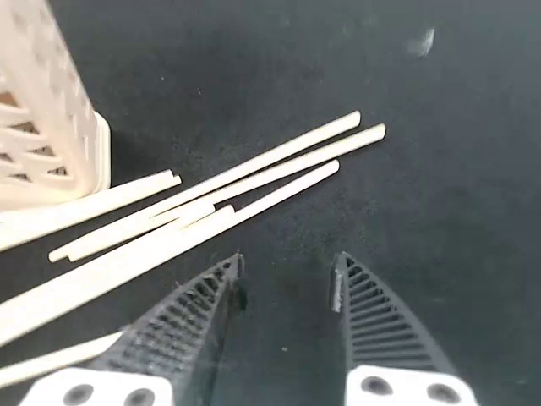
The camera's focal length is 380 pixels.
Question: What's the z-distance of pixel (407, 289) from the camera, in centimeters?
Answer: 19.4 centimeters

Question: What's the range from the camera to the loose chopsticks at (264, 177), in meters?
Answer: 0.215 meters

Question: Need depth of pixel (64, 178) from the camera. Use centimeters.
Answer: 18.6 centimeters

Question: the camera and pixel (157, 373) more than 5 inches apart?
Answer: no

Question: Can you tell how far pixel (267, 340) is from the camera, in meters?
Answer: 0.183 meters

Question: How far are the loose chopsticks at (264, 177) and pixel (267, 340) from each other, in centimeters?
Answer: 8.6 centimeters

